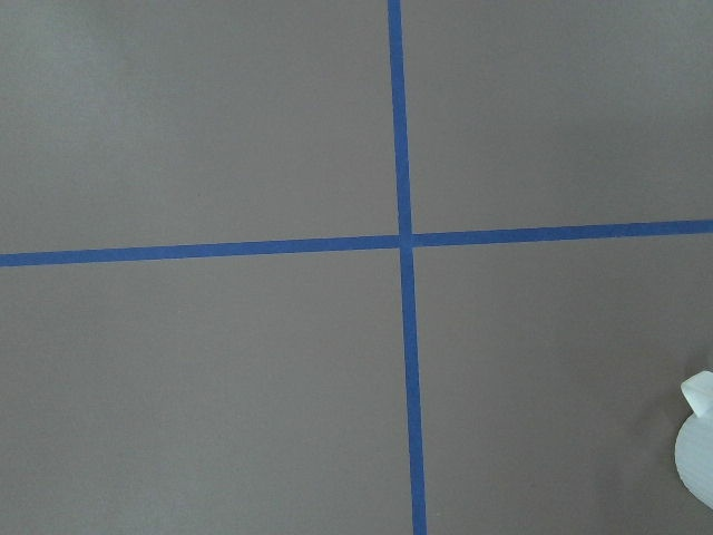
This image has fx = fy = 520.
### From the camera, how far is point (234, 193) in centimetres? Roughly is fine.
40

### Report the depth value at point (642, 338). [centimetres] Roughly is fine.
38

### Distance of point (414, 264) from the lens in centimetres? Roughly is fine.
39

### Work out how far point (515, 268) is from the camera's viewpoint. [centimetres] Roughly is fine.
39

### Can you tell how far point (240, 157) is from the camera in centimetres? Roughly is fine.
40

### Could you work out the distance between point (642, 338) and point (515, 268) in centimetres? Roughly is fine.
10

